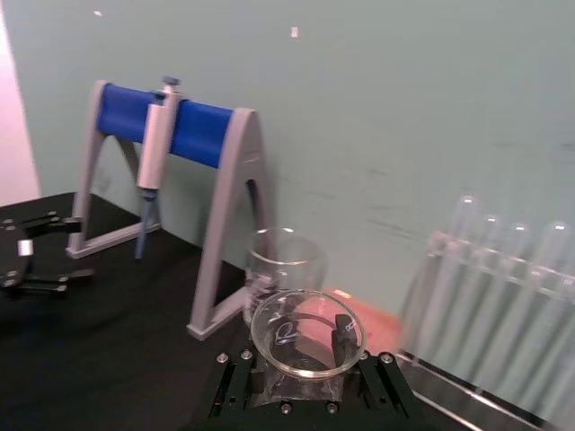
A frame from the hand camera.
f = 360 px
[INFO] camera range gap the point at (40, 110) over the point at (155, 356): 456 millimetres.
[INFO] camera range gap the point at (183, 247) over the point at (209, 241): 223 millimetres.
[INFO] the point at (107, 400) depth estimate: 347 millimetres.
[INFO] depth at the point at (254, 252): 416 millimetres.
